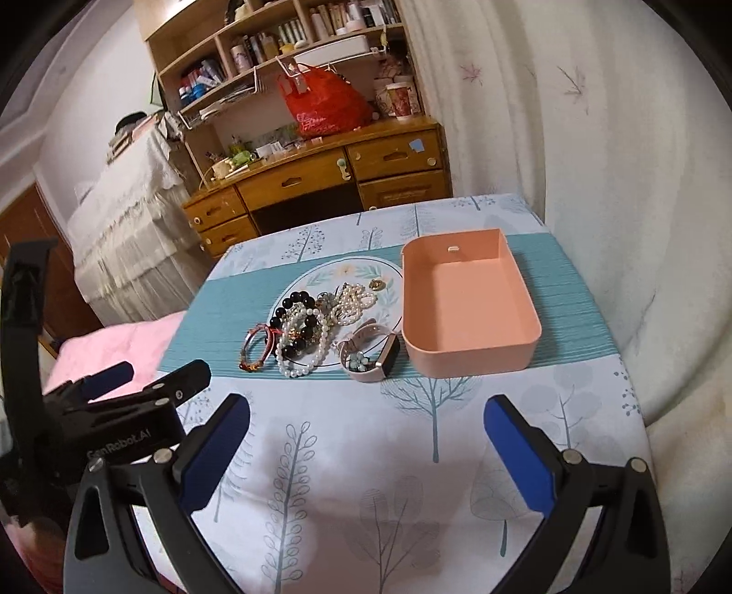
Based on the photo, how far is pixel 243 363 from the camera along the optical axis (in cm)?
33.1

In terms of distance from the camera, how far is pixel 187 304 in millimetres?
1377

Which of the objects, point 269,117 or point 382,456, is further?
point 269,117

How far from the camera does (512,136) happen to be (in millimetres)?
437

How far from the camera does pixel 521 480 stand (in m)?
0.070

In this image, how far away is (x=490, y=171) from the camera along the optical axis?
1.953 ft

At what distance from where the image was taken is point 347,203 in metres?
1.068

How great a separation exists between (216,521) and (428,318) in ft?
1.062

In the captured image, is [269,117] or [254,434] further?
[269,117]

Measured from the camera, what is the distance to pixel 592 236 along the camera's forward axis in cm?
24.3

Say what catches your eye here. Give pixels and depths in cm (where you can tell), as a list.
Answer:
- white pearl strand (304, 366)
- red cord bracelet (256, 349)
- pink watch (373, 354)
- empty peach box (470, 311): 30.0 cm

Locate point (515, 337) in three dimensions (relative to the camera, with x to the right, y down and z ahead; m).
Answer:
(0.153, 0.024, 0.261)

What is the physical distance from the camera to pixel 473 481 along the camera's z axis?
0.184 metres

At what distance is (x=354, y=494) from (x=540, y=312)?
26.7 centimetres

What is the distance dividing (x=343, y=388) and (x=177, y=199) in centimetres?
142.8

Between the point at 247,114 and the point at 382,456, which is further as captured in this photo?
the point at 247,114

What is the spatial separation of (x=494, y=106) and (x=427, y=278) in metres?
0.474

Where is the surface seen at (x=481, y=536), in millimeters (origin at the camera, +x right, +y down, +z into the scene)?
(86, 169, 150)
